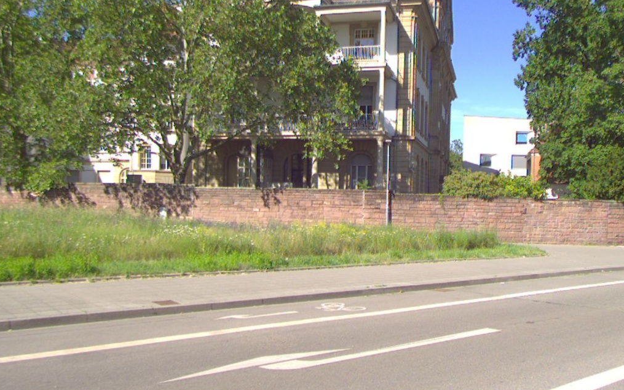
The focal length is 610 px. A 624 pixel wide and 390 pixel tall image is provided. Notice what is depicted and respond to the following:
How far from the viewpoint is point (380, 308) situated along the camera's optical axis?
33.3 feet

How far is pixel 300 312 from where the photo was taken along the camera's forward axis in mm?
9519

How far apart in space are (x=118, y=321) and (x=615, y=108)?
107 ft

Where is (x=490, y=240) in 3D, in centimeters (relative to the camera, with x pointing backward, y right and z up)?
(-2241, 665, -164)

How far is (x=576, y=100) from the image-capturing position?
1536 inches

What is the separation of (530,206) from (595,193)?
10.9 meters

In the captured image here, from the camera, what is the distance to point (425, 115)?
4920cm

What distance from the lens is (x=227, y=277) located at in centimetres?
1274

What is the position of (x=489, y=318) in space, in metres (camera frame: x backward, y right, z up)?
(-9.04, 2.68, -1.79)

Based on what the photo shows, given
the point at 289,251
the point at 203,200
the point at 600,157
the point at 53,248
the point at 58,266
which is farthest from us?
the point at 600,157

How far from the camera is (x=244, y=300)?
33.9ft

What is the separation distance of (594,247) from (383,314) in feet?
68.0

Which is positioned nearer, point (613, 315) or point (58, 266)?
point (613, 315)

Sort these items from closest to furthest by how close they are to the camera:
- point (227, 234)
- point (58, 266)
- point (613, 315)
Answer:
point (613, 315) < point (58, 266) < point (227, 234)

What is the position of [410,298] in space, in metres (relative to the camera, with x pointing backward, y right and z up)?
(-11.36, 1.87, -1.88)

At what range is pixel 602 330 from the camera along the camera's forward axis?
8222 millimetres

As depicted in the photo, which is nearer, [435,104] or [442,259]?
[442,259]

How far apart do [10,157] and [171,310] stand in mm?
32142

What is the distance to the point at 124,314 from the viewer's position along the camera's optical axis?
355 inches

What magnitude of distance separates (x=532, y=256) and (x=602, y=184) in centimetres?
1410

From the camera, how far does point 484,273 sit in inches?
594

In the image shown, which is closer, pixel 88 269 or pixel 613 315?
pixel 613 315

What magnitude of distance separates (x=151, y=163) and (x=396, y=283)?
197 ft
